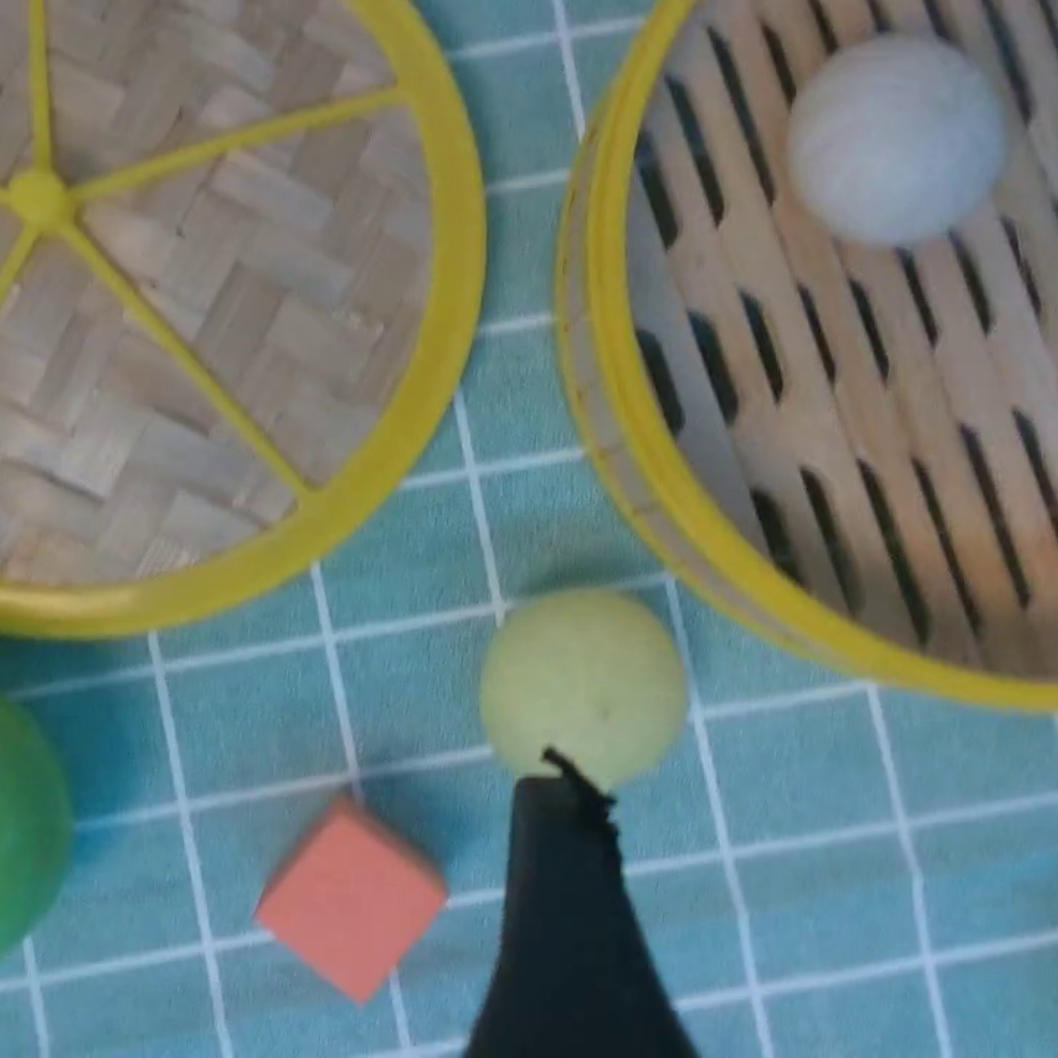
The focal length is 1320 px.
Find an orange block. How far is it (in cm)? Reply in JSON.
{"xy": [356, 894], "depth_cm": 33.2}
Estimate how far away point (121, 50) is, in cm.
34.1
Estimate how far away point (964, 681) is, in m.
0.307
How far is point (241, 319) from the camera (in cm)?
34.2
